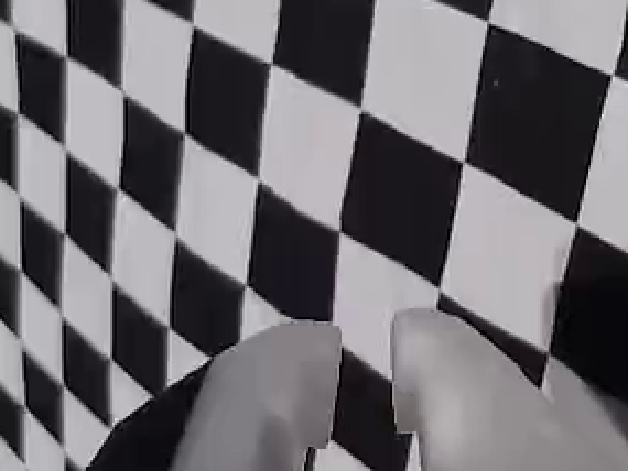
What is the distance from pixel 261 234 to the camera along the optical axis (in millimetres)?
200

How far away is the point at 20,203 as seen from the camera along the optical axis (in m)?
0.26

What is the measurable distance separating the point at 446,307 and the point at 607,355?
2.8 centimetres

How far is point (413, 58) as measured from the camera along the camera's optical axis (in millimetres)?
165

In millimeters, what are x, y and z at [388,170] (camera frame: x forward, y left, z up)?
(174, -11, 9)

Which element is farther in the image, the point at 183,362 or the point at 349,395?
the point at 183,362

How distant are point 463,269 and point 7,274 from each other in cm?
14.4

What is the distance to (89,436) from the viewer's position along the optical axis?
0.27 m

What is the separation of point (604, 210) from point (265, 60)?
6.4cm

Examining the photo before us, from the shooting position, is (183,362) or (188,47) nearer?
(188,47)

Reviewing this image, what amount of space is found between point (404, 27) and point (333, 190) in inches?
1.20

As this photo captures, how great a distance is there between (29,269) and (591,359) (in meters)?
0.15

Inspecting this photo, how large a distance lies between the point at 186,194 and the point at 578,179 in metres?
0.08

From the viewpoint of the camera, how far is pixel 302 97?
0.603 ft

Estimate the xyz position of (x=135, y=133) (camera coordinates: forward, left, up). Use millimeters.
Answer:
(221, 33, 19)

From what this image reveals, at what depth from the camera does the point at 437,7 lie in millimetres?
159

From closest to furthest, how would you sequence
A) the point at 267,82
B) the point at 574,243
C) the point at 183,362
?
the point at 574,243, the point at 267,82, the point at 183,362

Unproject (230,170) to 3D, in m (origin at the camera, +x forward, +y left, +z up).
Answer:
(0.202, 0.014, 0.011)

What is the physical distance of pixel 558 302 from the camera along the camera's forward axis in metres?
0.16

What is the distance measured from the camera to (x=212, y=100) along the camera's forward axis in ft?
0.66

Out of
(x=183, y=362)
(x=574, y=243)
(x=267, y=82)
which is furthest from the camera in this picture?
(x=183, y=362)

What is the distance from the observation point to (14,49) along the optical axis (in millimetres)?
247
